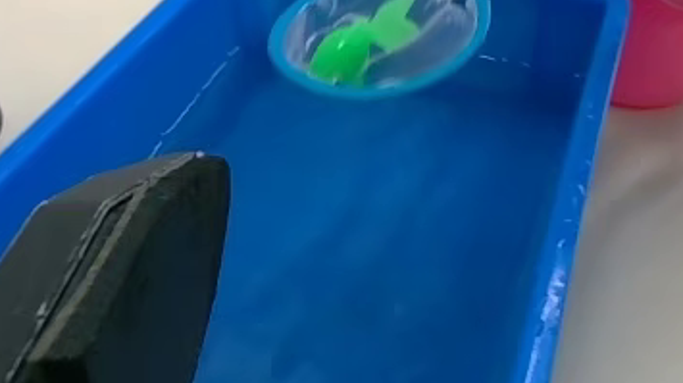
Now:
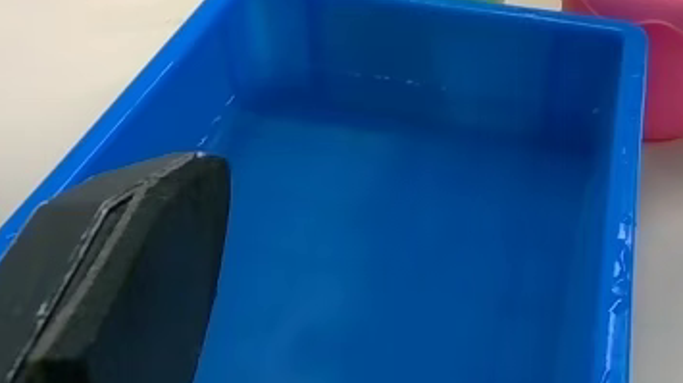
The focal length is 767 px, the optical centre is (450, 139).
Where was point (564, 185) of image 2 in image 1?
[545, 143]
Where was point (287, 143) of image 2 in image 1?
[287, 91]
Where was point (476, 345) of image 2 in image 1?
[444, 281]
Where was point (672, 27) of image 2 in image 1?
out of view
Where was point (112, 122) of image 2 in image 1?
[118, 56]
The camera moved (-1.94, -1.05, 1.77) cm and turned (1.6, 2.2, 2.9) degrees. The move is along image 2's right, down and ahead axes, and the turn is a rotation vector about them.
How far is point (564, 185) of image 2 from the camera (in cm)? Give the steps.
Match in image 1: (545, 143)
Lens distortion: small
Corrected for the turn = (545, 143) rotated by (-1.6, -2.2, -2.9) degrees = (516, 160)
Parallax in x = 516 - 564 = -48 px
Pixels from centre = 516 - 450 = 66 px
Depth = (focal length * move right - pixels from centre * move ahead) / parallax = (767 * (-1.94) - 66 * 1.77) / (-48) = (-1487.98 - 116.82) / (-48) = -1604.8 / (-48) = 33.4 cm
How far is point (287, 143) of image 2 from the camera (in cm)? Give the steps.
Match in image 1: (287, 91)
Lens distortion: small
Corrected for the turn = (287, 91) rotated by (-1.6, -2.2, -2.9) degrees = (254, 121)
Parallax in x = 254 - 287 = -33 px
Pixels from centre = 254 - 450 = -196 px
Depth = (focal length * move right - pixels from centre * move ahead) / parallax = (767 * (-1.94) - (-196) * 1.77) / (-33) = (-1487.98 - (-346.92)) / (-33) = -1141.06 / (-33) = 34.6 cm
